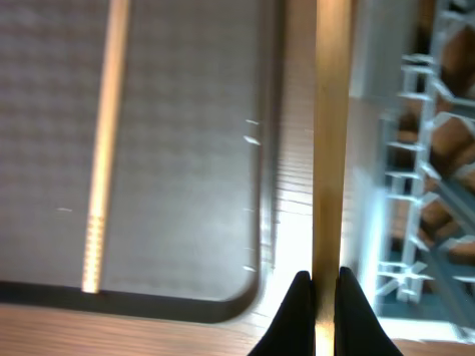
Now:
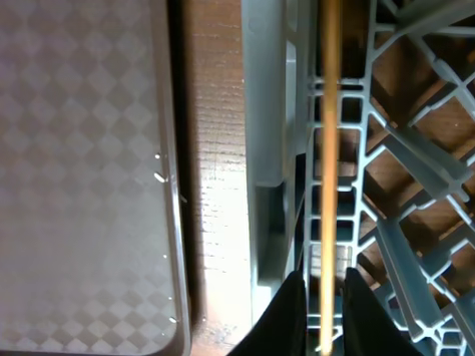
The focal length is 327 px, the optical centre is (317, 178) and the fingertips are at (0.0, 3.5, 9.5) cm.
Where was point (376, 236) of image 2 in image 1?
[435, 190]
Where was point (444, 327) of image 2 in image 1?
out of view
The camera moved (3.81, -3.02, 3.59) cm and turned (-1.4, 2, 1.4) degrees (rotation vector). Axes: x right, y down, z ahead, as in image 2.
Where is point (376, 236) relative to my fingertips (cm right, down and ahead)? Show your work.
In image 1: (435, 190)
Lens distortion: small
Without the rotation = (435, 190) rotated by (1.4, -2, -1.4) degrees = (422, 179)
Shift in y = 179 − 236 = -57 px
Pixels from centre = 179 − 178 = 1 px
Depth = (focal length × move down − pixels from centre × move ahead) ÷ shift = (327 × (-3.02) − 1 × 3.59) ÷ (-57) = (-987.54 − 3.59) ÷ (-57) = -991.13 ÷ (-57) = 17.4 cm
Right of the camera = (x − centre x) × depth ÷ focal length = (376 − 317) × 17.4 ÷ 327 = 3.1 cm
Down from the camera = (y − centre y) × depth ÷ focal length = (236 − 178) × 17.4 ÷ 327 = 3.1 cm
Offset = (right, down, depth) − fingertips = (3.1, 3.1, 17.4) − (0.0, 3.5, 9.5) = (3.1, -0.4, 7.9) cm
Would the fingertips close on that exact spot? no
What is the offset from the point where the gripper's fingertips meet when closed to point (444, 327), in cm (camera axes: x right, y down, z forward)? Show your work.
In image 1: out of view, so can't triangulate
Depth ≈ 20.5 cm
Right of the camera ≈ 8.0 cm
Down from the camera ≈ 9.5 cm
Offset = (right, down, depth) − fingertips = (8.0, 9.5, 20.5) − (0.0, 3.5, 9.5) = (8.0, 6.0, 11.0) cm
Would the fingertips close on that exact spot? no
